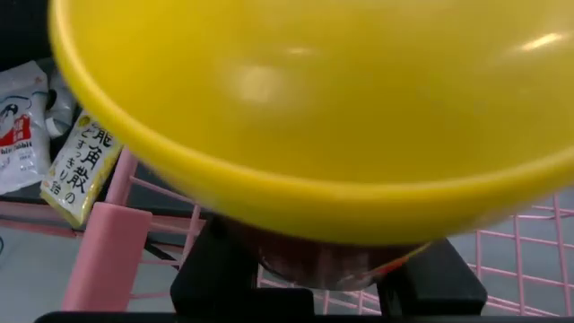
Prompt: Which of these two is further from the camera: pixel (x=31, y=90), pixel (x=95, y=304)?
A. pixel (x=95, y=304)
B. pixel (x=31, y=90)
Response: B

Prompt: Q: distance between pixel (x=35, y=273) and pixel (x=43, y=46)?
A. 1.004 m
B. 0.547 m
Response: A

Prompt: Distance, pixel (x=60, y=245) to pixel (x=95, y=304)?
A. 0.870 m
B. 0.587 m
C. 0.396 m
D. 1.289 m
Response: D

